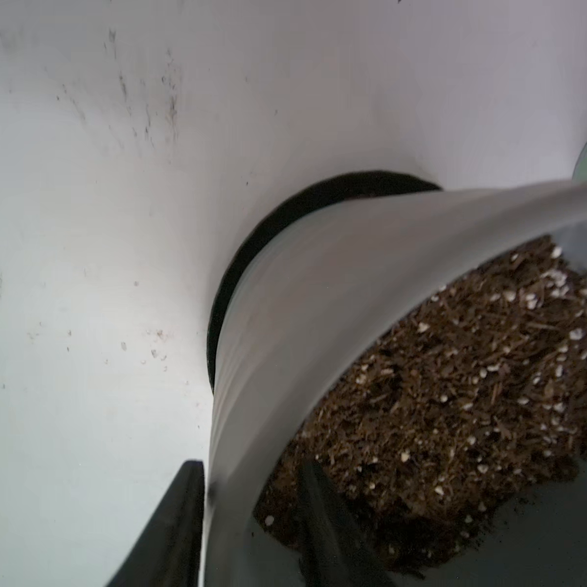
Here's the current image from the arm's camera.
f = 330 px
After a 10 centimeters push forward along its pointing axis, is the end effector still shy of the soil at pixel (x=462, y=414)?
No

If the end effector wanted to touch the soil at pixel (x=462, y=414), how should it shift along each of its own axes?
Right: 10.1 centimeters, down: 3.4 centimeters, forward: 5.4 centimeters

